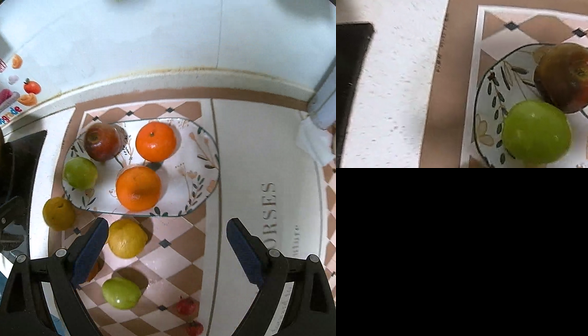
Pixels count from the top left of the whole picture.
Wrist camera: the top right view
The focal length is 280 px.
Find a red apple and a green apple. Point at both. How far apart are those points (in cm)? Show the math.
Red apple: pixel (570, 77), depth ≈ 22.6 cm
Green apple: pixel (536, 132), depth ≈ 21.7 cm
Gap in the image plane ≈ 5.5 cm
Depth gap = 22.6 - 21.7 = 0.9 cm
Total distance = √(gap in the image plane² + depth gap²) = √(5.5² + 0.9²) = 5.6 cm
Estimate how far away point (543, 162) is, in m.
0.230
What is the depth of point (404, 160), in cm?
27.2
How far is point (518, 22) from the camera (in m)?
0.321
